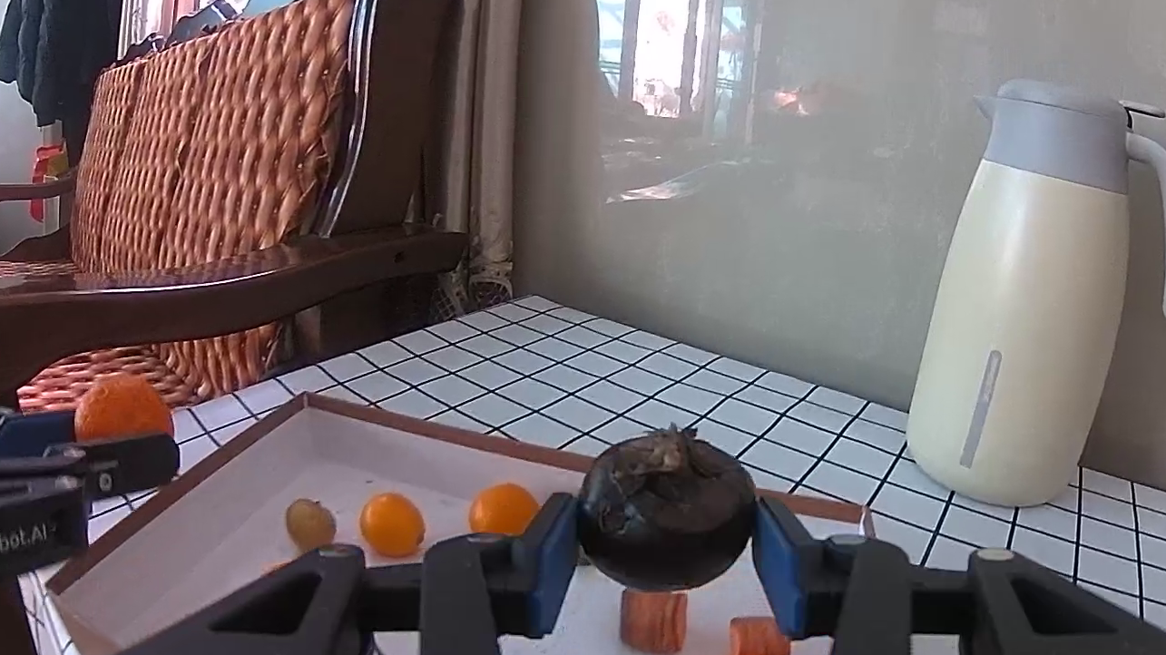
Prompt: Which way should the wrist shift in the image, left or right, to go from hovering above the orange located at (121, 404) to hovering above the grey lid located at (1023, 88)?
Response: Right.

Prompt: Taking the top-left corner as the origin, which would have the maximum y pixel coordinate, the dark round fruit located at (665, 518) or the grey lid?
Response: The dark round fruit.

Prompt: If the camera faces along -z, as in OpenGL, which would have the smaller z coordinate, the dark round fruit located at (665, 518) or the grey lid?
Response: The grey lid.

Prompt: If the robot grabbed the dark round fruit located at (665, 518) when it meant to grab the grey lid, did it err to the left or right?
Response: Left.

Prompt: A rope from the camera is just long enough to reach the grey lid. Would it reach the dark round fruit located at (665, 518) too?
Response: Yes.

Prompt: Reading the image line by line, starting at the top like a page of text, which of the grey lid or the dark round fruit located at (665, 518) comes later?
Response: The dark round fruit.

